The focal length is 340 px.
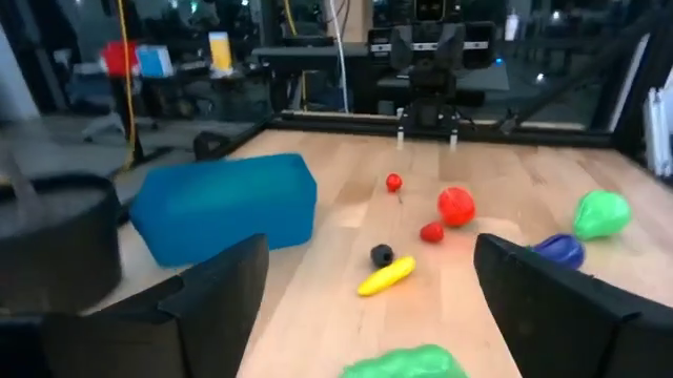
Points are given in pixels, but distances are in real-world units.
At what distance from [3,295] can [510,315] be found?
351 millimetres

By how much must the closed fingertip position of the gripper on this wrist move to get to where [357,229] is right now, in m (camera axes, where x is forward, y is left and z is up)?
(0.297, -0.011, -0.025)

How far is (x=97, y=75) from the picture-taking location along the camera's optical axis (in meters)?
2.276

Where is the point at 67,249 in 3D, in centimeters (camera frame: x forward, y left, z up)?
(26.1, 21.1, -4.4)

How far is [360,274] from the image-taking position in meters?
0.335

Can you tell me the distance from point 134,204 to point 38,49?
4.732 m

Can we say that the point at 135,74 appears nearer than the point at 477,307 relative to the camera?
No

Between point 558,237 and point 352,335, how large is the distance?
220 millimetres

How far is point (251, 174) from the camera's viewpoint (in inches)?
17.93

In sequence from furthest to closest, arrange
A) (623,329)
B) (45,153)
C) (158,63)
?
(45,153)
(158,63)
(623,329)

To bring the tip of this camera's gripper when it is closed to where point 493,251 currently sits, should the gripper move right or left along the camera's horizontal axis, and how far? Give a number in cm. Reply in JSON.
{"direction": "right", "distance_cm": 3.2}

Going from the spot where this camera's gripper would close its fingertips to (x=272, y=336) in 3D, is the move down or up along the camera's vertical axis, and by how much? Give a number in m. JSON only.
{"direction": "down", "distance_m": 0.096}

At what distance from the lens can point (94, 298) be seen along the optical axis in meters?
0.297

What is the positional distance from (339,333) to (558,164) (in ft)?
1.668

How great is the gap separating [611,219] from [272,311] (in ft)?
1.199

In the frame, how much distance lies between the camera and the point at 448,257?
356mm

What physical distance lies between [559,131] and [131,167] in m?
3.004

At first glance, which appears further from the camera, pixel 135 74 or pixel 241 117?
pixel 241 117

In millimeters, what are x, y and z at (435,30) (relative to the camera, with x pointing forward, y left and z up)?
(507, -144, 242)

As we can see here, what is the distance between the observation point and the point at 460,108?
937mm

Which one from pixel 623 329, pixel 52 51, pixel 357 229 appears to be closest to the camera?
pixel 623 329

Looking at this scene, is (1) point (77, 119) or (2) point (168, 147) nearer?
(2) point (168, 147)

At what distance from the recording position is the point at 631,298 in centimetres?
6.7

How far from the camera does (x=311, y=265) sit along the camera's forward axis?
0.349 meters

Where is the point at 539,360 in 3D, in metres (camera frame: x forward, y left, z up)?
(0.075, -0.044, -0.037)

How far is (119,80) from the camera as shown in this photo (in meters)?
2.471

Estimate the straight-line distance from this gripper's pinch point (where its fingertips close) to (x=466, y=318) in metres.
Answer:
0.216
